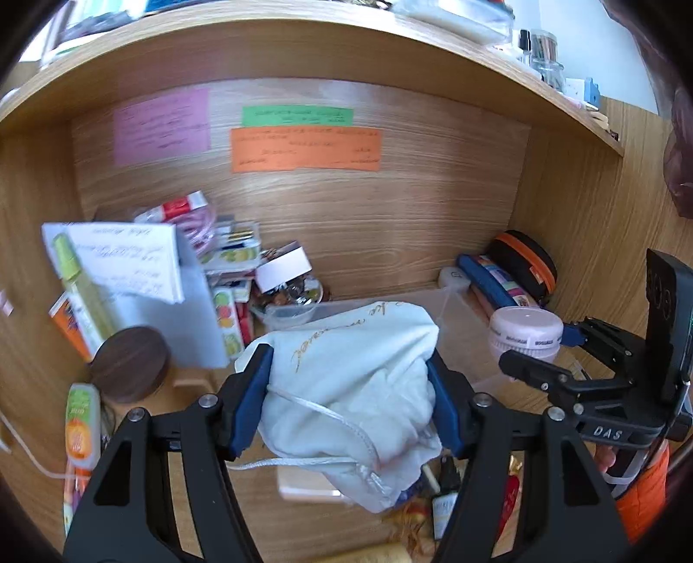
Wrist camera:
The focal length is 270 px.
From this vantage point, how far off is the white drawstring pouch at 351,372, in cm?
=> Approx. 9.5 centimetres.
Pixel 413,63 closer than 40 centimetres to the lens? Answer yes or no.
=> Yes.
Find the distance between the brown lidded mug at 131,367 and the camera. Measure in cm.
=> Approx. 16.1 centimetres.
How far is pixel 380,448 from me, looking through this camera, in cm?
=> Approx. 8.0 centimetres.
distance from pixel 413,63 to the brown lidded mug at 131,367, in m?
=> Approx. 0.356 metres.
